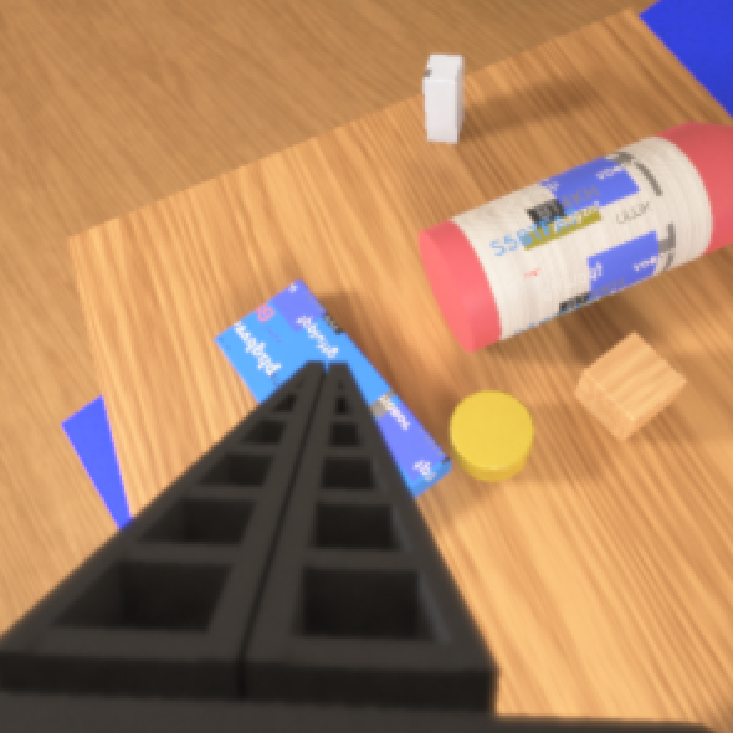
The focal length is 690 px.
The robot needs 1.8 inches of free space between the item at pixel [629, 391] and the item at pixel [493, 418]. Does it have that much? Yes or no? No.
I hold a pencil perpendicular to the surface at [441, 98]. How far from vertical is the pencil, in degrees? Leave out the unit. 90
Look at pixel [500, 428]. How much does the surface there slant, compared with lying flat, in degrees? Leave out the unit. 0
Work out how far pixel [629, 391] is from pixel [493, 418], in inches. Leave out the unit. 2.5
